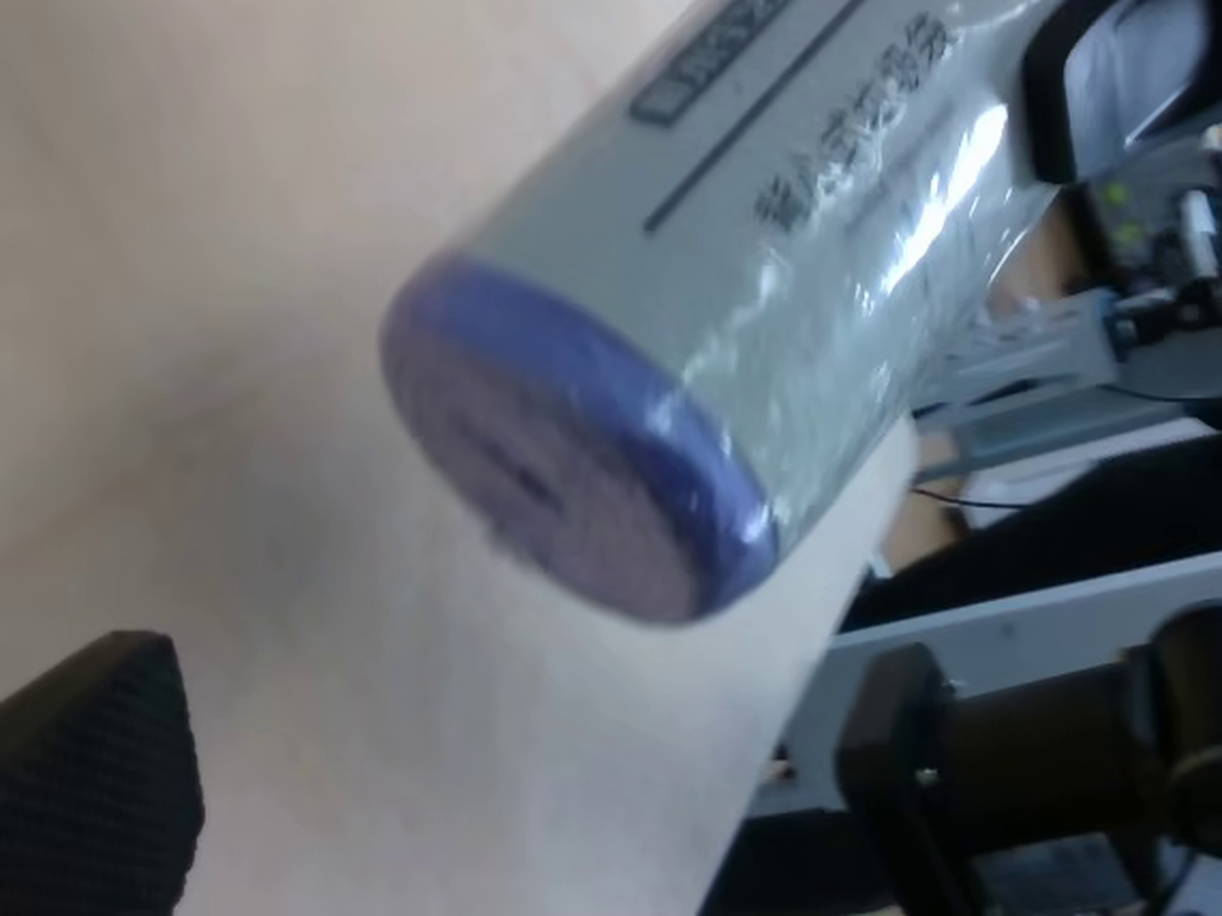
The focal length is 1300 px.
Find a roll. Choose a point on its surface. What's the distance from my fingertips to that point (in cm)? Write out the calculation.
Where the fingertips would meet: at (731, 709), depth ≈ 12.0 cm
Roll: at (728, 253), depth ≈ 17.3 cm
Forward = object depth - fingertip depth = 17.3 - 12.0 = 5.3 cm
Right of the fingertips ≈ 0.1 cm
Down from the fingertips ≈ -4.8 cm
Straight-line distance = √(forward² + right² + down²) = √(5.3² + 0.1² + (-4.8)²) = 7.2 cm
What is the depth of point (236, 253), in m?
0.354
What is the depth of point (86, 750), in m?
0.100
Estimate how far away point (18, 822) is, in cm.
9.1
